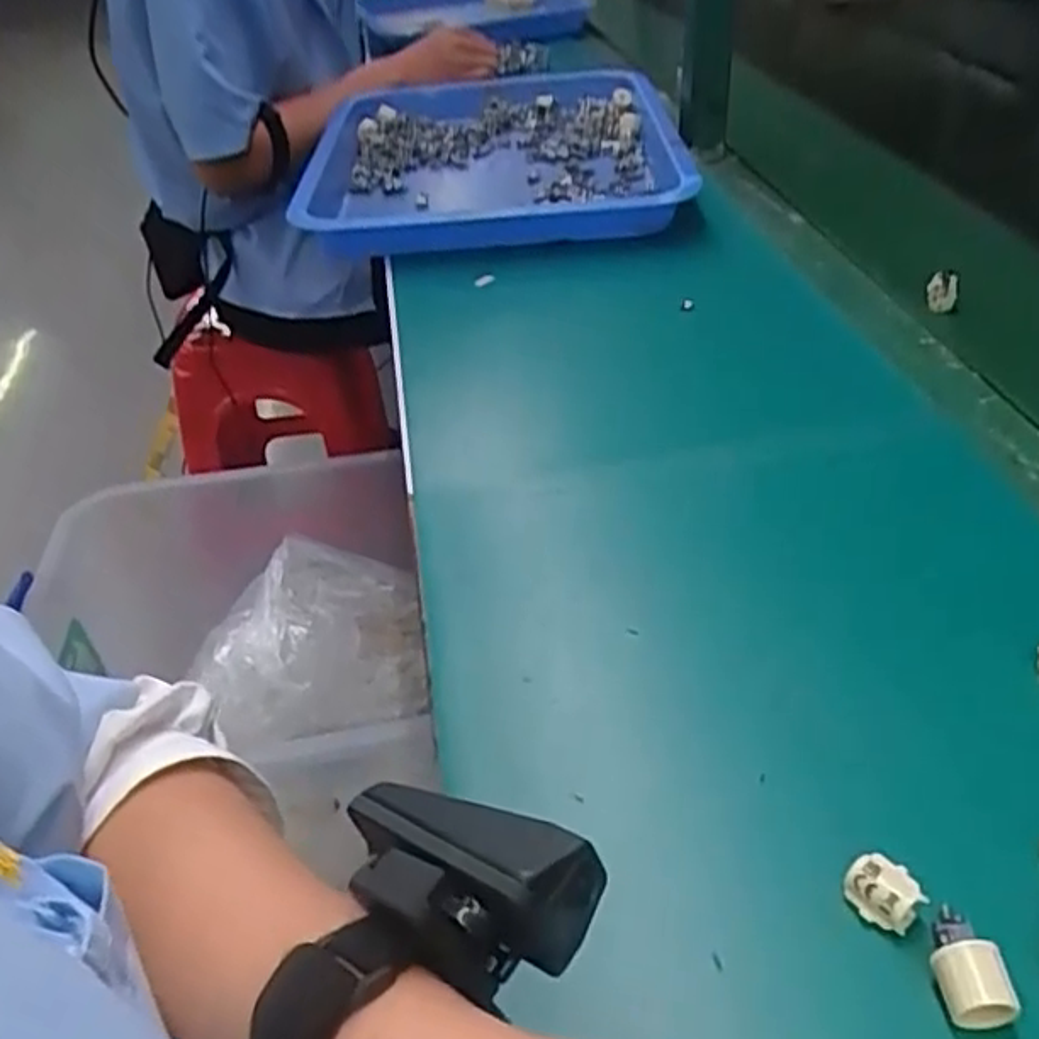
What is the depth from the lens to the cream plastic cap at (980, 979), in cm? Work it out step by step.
Opposite edges: (959, 941), (991, 1030)
Real size across the line of sight: about 2.8 cm
Apparent size = sqrt((991 - 959)^2 + (1030 - 941)^2) = 95 px
Focal length: about 960 px
Depth = focal length * real size / apparent size = 960 * 2.8 / 95 = 28.3 cm
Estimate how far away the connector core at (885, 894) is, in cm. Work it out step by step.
Opposite edges: (848, 868), (916, 917)
Real size across the line of sight: about 2.8 cm
Apparent size = sqrt((916 - 848)^2 + (917 - 868)^2) = 84 px
Depth = focal length * real size / apparent size = 960 * 2.8 / 84 = 32.0 cm
